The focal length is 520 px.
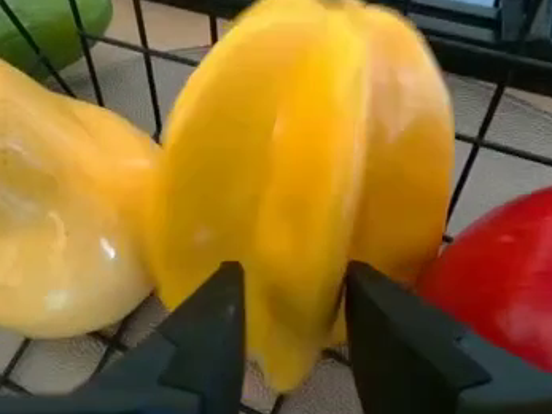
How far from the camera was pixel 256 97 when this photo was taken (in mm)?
106

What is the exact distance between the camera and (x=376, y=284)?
9.3 centimetres

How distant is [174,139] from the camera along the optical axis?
116 mm

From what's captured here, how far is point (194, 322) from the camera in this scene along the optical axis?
0.07 m

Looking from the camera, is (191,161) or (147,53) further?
(147,53)

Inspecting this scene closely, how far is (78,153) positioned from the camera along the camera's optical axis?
0.441 ft

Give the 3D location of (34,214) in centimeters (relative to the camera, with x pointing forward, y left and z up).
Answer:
(13.3, 6.4, -0.2)

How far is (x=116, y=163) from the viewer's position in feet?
0.47

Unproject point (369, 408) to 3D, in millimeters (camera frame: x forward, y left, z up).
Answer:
(100, -18, -38)

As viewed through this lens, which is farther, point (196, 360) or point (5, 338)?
point (5, 338)

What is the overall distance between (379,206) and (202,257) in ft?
0.14

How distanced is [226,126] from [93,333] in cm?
9.8

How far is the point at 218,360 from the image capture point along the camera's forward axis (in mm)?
69

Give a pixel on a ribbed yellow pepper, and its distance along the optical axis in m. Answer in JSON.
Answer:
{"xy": [309, 153], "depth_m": 0.101}

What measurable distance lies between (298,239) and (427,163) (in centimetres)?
3.3

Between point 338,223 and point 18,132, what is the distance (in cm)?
8.1

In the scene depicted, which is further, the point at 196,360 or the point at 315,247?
the point at 315,247

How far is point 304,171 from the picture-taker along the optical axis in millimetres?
103
